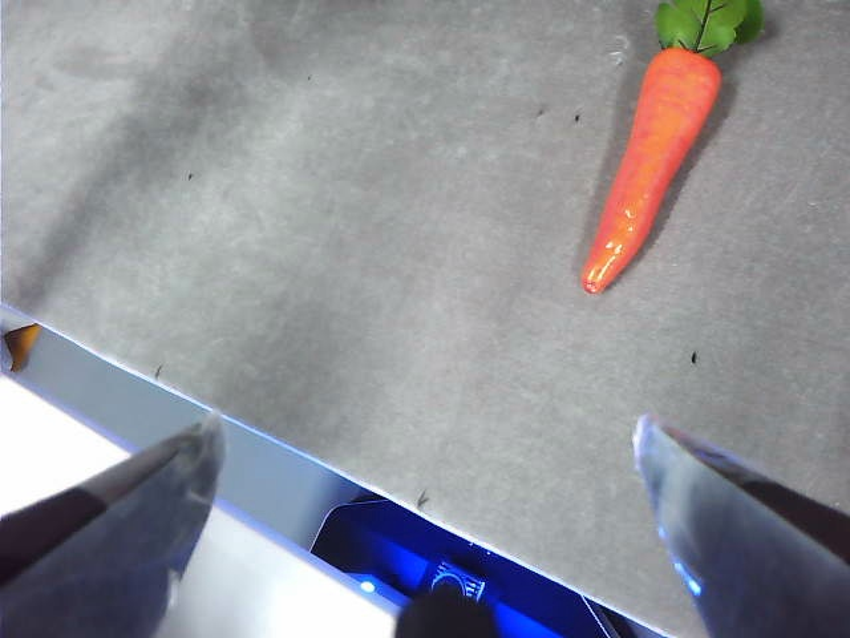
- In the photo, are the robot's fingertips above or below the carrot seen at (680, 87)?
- In the photo, the robot's fingertips are below the carrot seen at (680, 87).
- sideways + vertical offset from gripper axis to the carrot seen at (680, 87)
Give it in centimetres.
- To face the carrot seen at (680, 87) head-on, the hand should translate 13.0cm to the right and 7.1cm up.
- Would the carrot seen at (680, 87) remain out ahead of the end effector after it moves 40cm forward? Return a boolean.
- false
